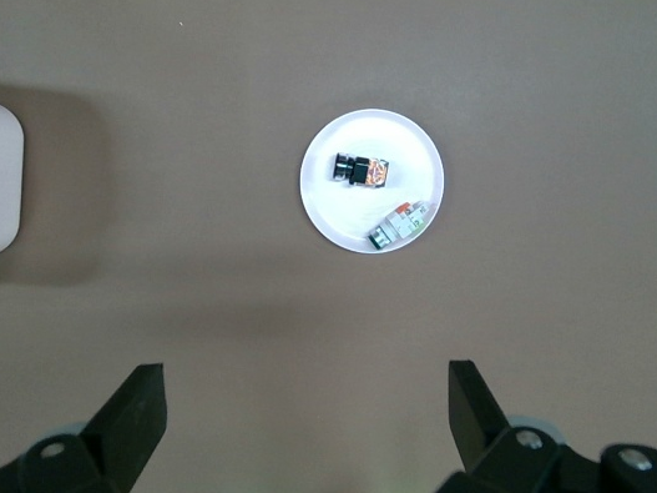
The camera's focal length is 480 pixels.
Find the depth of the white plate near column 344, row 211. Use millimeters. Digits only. 634
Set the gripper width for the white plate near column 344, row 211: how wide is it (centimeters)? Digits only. 18.3
